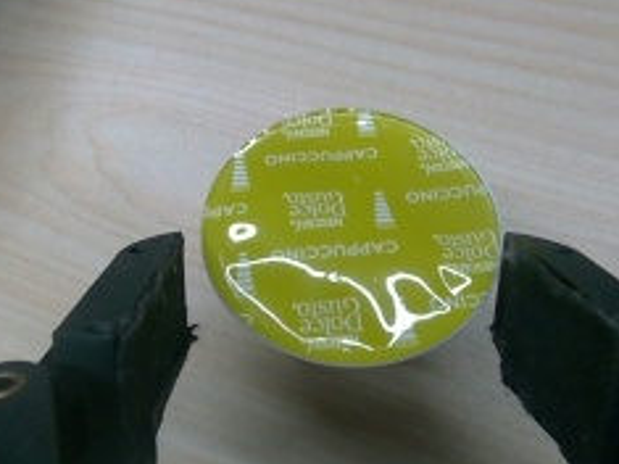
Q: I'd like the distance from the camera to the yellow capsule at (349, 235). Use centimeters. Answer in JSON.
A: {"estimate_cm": 8.6}
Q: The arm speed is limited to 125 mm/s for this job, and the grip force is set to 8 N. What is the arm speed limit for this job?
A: The arm speed limit is 125 mm/s.
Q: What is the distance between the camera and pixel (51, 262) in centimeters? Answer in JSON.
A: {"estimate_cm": 14.0}
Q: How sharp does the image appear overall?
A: Slightly blurry and low-resolution
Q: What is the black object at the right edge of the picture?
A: A gripper finger
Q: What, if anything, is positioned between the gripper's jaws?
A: A coffee capsule
